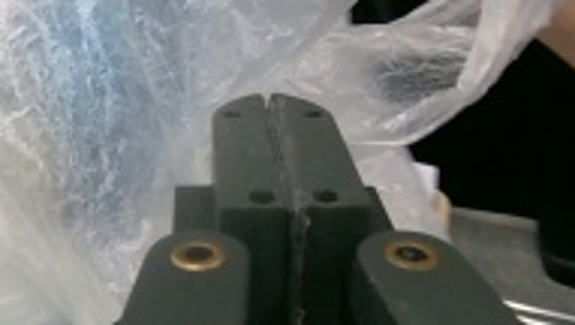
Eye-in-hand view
Q: Tell me which of the point at (x=67, y=164) and the point at (x=555, y=305) sits nearer to the lens.
A: point at (x=67, y=164)
Q: Depth reading at the point at (x=275, y=311)? Answer in centimeters. Digits only.
A: 8.5
Q: How far away from the viewer does the point at (x=28, y=109) sit? Answer in centimeters. Digits only.
A: 16.0
Q: What's the length of the vector from the point at (x=67, y=164) to the point at (x=28, y=109)? Answer in centimeters. Digits only.
A: 1.7
Q: Depth estimate for the point at (x=350, y=248), please. Answer in centimeters. Digits only.
A: 8.4
Q: Estimate, in the real 3D scene, the distance from the point at (x=275, y=311) to the point at (x=191, y=263). Answer in centimeters. Digits only.
A: 1.7
Q: depth of the point at (x=191, y=263)
Answer in centimeters. Digits only.
A: 7.3
Q: Give me the direct distance from the point at (x=356, y=209) to the point at (x=350, y=248). Answer in centimeters. Digits only.
A: 0.5
